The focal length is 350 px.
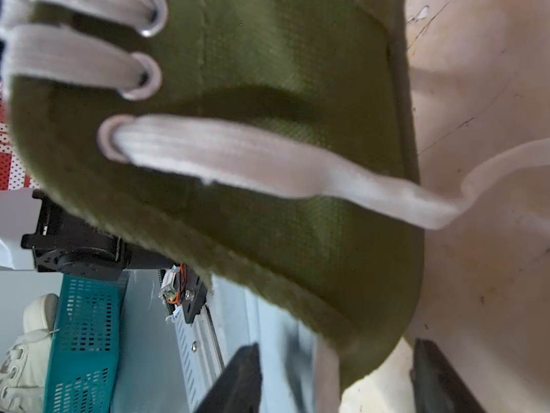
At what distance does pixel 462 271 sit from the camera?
0.448 ft

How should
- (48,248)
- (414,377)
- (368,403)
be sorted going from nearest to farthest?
(414,377)
(368,403)
(48,248)

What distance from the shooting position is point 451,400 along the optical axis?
0.230ft

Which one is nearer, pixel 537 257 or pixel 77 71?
pixel 77 71

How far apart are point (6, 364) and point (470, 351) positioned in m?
0.852

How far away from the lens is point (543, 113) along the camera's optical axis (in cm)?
11.1

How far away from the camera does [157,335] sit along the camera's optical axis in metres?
0.555

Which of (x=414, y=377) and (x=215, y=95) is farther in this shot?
(x=414, y=377)

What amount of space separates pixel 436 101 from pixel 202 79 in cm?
12.6

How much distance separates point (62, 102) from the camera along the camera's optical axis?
0.218ft

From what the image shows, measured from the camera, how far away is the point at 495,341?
0.122 metres

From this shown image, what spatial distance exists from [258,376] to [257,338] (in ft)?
0.049

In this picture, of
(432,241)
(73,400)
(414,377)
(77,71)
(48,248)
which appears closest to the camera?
(77,71)

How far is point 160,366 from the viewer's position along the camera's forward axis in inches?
20.43

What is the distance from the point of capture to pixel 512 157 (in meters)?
0.120

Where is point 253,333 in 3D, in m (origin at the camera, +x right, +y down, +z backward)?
(-0.006, 0.038, -0.117)

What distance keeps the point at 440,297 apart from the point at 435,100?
0.085m

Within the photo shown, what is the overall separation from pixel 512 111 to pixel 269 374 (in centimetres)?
12.5

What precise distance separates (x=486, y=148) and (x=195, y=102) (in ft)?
0.389

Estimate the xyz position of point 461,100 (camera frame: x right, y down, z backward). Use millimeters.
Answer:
(84, -44, -142)

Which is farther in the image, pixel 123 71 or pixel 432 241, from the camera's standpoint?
pixel 432 241

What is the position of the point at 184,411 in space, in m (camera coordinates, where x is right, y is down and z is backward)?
(-0.091, 0.199, -0.404)

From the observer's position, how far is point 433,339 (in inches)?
5.76
